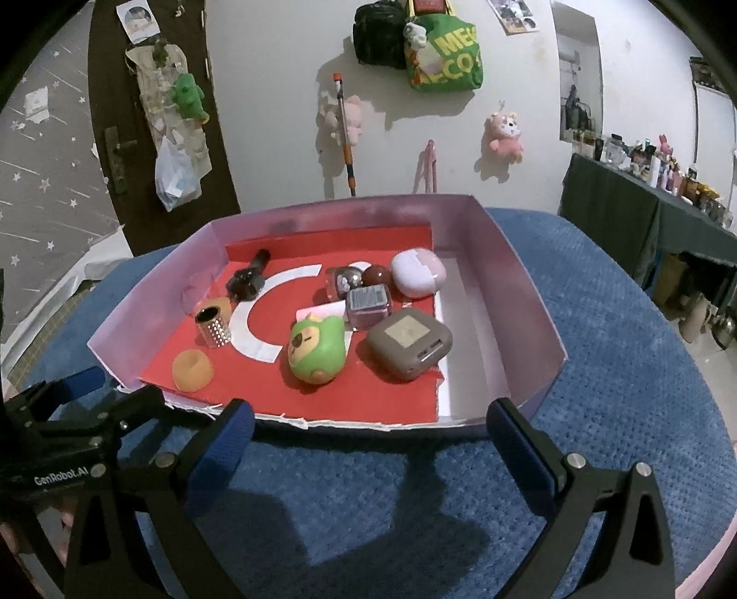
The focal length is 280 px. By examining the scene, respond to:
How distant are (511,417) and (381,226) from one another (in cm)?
24.7

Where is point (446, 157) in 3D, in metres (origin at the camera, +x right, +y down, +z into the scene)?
(0.372, -0.785, 1.170)

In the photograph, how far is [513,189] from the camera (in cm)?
121.5

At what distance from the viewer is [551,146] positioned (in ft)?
3.320

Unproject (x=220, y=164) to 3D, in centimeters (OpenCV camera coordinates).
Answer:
(-78.5, -82.3, 117.7)

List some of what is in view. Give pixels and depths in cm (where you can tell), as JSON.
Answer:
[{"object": "red liner", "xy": [369, 396], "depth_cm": 17.4}, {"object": "blue textured worktop", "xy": [622, 369]}, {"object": "pale pink-lilac tray", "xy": [521, 286], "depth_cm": 15.1}, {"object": "taupe case", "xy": [410, 343], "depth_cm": 17.7}, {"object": "green toy", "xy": [318, 350], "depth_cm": 16.8}]

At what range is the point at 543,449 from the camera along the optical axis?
0.223 feet

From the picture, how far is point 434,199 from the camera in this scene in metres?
0.267

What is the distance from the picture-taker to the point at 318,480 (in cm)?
13.7

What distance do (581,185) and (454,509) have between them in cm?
154.4

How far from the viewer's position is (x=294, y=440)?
0.517 feet

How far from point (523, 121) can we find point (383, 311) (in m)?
1.422

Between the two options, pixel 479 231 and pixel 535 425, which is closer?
pixel 535 425

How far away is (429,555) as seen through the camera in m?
0.099

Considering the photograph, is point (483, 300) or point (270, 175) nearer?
point (483, 300)

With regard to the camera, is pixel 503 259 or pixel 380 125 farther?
pixel 380 125

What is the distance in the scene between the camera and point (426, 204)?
0.271 meters

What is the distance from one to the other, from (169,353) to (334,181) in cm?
131.8
